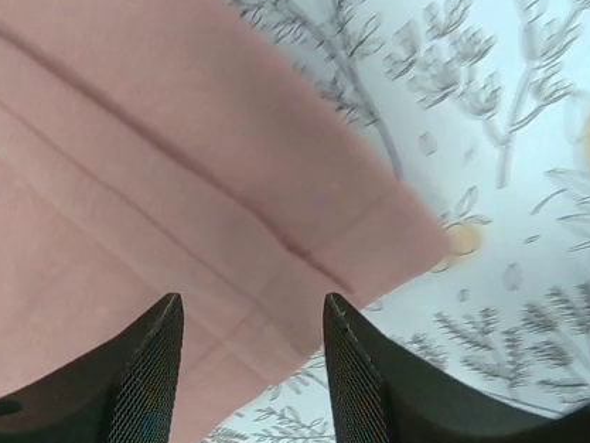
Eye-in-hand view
Down or up: in the picture, where is the floral cloth near x=508, y=36 compared with the pink cloth near x=53, y=140?

up

Can you tell me if the floral cloth near x=508, y=36 is right or left of the pink cloth near x=53, y=140 in this shot?

right

Would the gripper's fingertips be past the pink cloth near x=53, y=140 after a 4 centimeters push forward? (yes/no)

no

